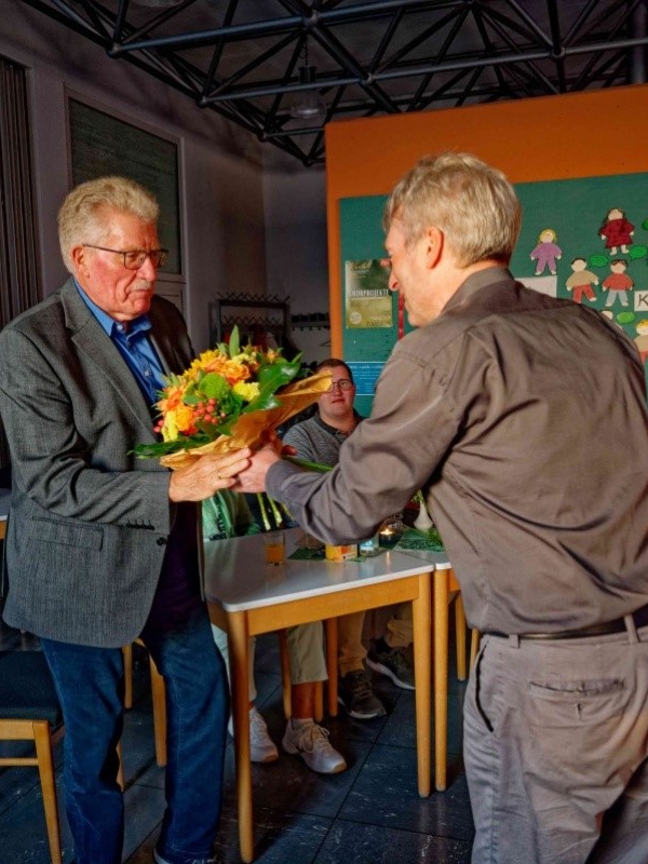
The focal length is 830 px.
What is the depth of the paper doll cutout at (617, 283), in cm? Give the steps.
Edges: (619, 258), (624, 307)
Actual size ≈ 33.7 cm
Apparent size = sqrt((624 - 619)^2 + (307 - 258)^2) = 49 px
Depth = focal length * actual size / apparent size = 830 * 33.7 / 49 = 570.8 cm
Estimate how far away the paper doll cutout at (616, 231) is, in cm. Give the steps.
Edges: (615, 207), (615, 254)
Actual size ≈ 32.1 cm
Apparent size = 254 - 207 = 47 px
Depth = focal length * actual size / apparent size = 830 * 32.1 / 47 = 566.9 cm
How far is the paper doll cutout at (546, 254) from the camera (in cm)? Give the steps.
Edges: (551, 228), (539, 275)
Actual size ≈ 33.9 cm
Apparent size = sqrt((551 - 539)^2 + (275 - 228)^2) = 49 px
Depth = focal length * actual size / apparent size = 830 * 33.9 / 49 = 574.2 cm
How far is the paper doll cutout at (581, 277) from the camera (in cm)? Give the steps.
Edges: (581, 258), (581, 302)
Actual size ≈ 30.9 cm
Apparent size = 302 - 258 = 44 px
Depth = focal length * actual size / apparent size = 830 * 30.9 / 44 = 582.9 cm
